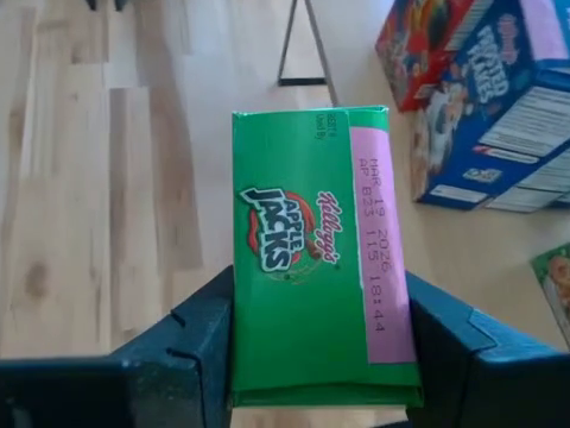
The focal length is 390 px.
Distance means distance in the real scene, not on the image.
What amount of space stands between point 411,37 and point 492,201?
5.12 inches

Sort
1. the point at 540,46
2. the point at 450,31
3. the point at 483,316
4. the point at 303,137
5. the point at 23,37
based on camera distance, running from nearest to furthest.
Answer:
the point at 483,316
the point at 303,137
the point at 540,46
the point at 450,31
the point at 23,37

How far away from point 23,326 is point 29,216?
106 millimetres

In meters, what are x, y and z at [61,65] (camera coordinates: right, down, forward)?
(-0.266, -0.176, 0.451)

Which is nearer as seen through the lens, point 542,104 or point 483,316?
point 483,316

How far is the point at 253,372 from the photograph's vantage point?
76 millimetres

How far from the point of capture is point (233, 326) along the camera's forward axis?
82mm

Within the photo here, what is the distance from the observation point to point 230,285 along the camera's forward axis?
8.8 cm

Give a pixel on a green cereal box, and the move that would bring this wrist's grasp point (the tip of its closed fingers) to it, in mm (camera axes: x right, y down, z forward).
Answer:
(321, 250), offset (-1, -11, -26)

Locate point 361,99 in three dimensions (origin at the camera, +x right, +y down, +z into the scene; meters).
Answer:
(0.060, -0.091, 0.307)

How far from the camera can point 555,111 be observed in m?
0.179

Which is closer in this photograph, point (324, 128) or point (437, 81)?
point (324, 128)

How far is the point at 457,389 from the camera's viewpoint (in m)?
0.067

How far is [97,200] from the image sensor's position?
15.36 inches

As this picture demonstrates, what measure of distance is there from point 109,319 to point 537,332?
33.5cm

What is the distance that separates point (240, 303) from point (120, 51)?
1.609ft

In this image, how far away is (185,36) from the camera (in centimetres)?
50.0

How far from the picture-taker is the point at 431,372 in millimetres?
75
